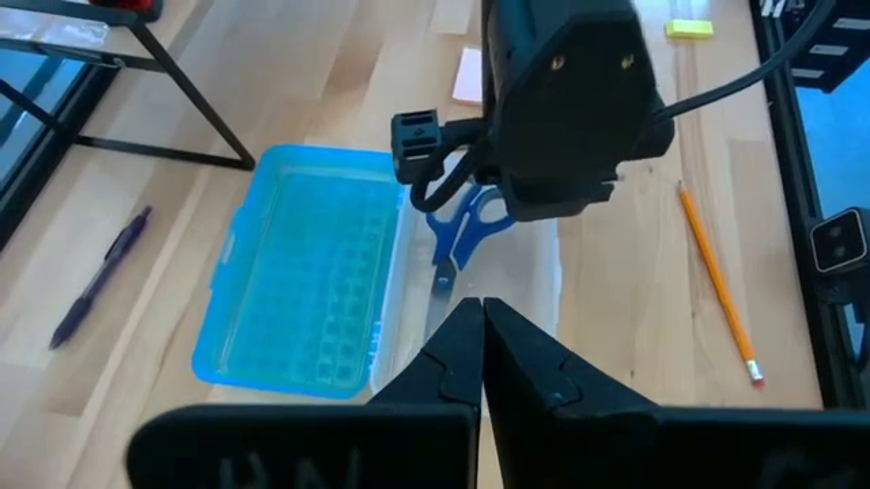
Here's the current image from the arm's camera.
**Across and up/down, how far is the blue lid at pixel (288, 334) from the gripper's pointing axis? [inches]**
left 5.3 in / down 5.3 in

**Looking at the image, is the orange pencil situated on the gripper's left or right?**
right

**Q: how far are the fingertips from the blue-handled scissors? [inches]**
approx. 10.7 in

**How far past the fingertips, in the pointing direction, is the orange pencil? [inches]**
approx. 8.5 in

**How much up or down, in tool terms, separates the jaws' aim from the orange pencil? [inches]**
down 5.1 in

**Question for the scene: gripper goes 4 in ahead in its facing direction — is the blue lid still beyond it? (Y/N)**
Y

